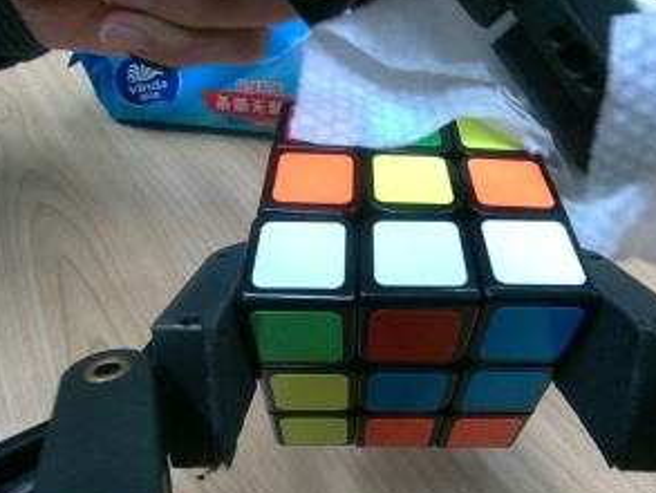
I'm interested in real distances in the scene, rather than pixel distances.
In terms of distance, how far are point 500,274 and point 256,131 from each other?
0.785ft

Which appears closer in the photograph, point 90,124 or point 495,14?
point 495,14

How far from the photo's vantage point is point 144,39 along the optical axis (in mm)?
132

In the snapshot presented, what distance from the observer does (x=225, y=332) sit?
0.071 metres

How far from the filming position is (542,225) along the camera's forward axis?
8.1cm

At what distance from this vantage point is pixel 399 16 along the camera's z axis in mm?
94

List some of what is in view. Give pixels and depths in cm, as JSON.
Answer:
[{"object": "puzzle cube", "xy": [415, 323], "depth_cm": 7.6}]

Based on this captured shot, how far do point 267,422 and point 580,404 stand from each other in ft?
0.391

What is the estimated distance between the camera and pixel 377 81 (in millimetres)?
102

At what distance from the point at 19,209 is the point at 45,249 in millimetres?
33

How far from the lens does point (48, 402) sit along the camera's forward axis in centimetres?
17.2

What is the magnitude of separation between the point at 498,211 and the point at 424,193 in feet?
0.043

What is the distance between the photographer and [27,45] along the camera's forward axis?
0.148 m

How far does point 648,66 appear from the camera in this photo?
0.083 m

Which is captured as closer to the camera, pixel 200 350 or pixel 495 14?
pixel 200 350

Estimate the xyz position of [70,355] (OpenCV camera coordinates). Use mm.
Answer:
(-96, 41, 185)

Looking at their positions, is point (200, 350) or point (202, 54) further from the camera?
point (202, 54)

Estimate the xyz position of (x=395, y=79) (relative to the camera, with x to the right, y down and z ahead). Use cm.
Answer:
(1.4, -3.5, 10.1)
